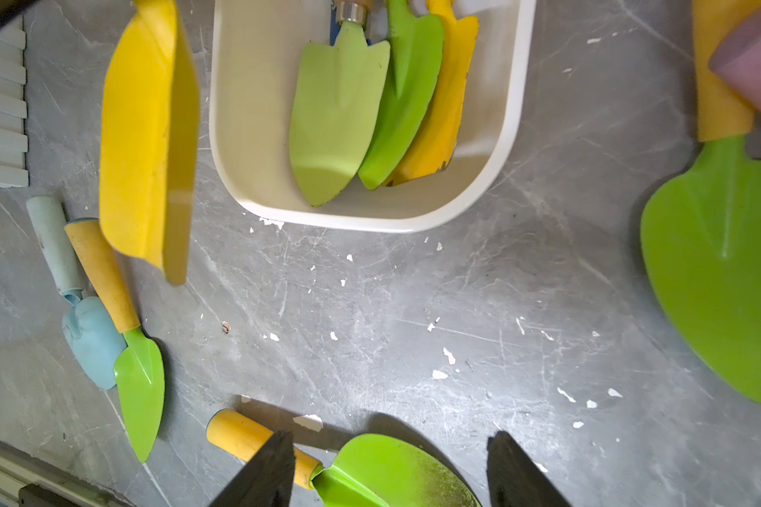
Suppose a hand presses on the camera-view right side of the yellow handle near (93,250) and shoves it sideways; will the yellow handle near (93,250) go away from the gripper or toward the gripper?
away from the gripper

Which side, left or right, should the arm veer to avoid clipping the yellow handle near (93,250)?
right

Would shoving the white storage box near (262,31) rightward bring it closer to the middle of the picture?
yes

